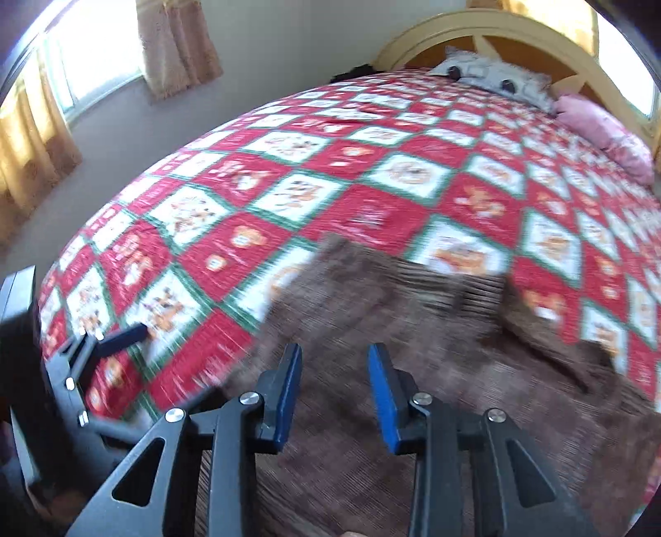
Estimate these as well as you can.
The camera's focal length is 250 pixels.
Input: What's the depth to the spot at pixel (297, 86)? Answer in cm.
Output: 135.8 cm.
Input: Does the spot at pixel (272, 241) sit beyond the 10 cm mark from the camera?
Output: Yes.
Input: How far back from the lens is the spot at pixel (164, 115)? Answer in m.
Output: 0.845 m.
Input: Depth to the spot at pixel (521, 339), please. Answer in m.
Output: 0.141 m.
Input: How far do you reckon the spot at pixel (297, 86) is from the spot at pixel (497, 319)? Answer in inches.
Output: 74.3 in.
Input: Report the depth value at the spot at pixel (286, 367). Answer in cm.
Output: 9.6 cm.
